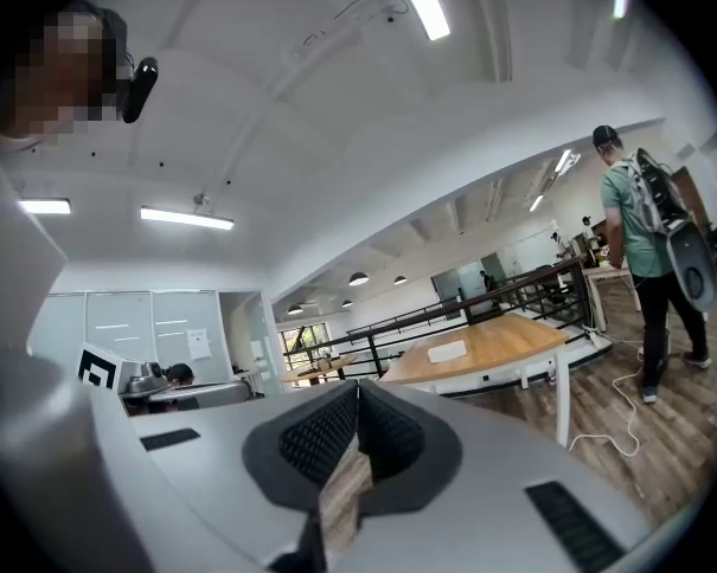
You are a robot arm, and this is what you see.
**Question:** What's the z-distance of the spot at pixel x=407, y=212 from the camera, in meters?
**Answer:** 2.078 meters

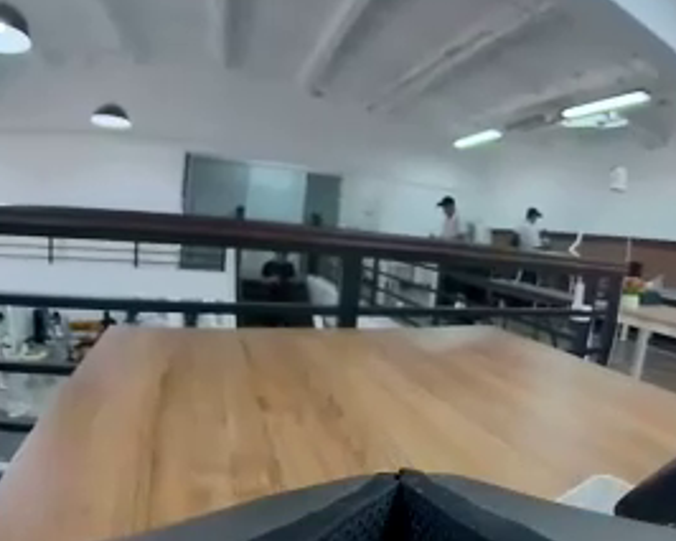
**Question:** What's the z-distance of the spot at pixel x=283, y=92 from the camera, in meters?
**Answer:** 5.983 meters

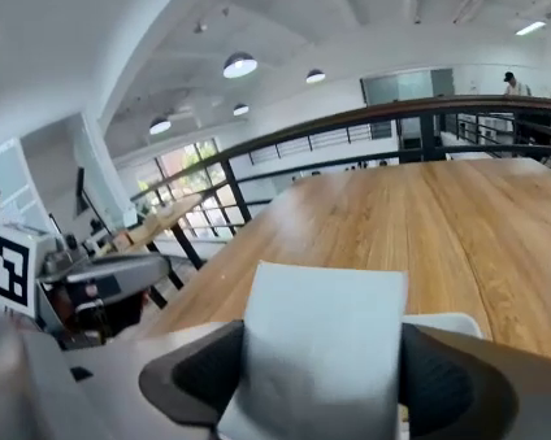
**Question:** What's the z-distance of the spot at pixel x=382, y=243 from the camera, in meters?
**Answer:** 0.310 meters

